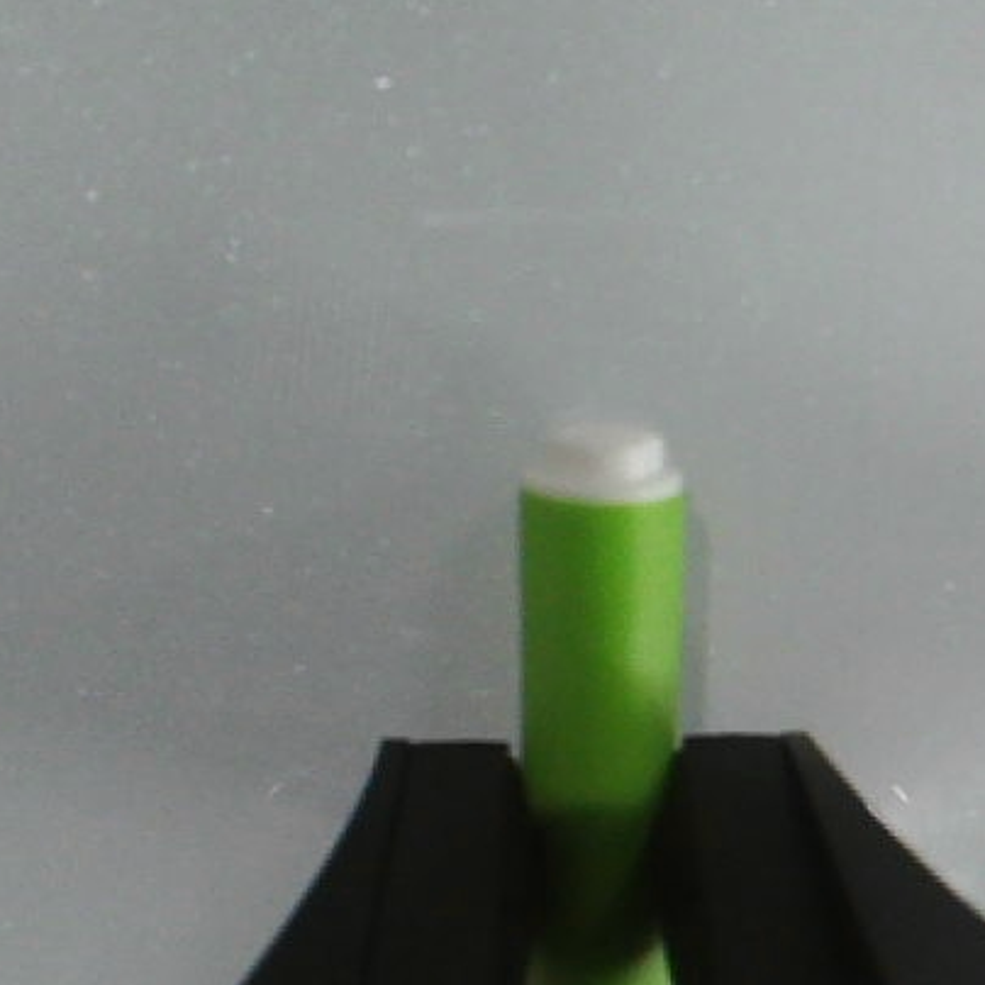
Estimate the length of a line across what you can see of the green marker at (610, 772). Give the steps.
Physical size ≈ 1.3 cm
Edge pixels: (525, 772), (666, 772)
Size in pixels = 666 - 525 = 141 px
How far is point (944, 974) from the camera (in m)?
0.078
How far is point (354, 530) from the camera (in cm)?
12.1
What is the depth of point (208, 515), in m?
0.121
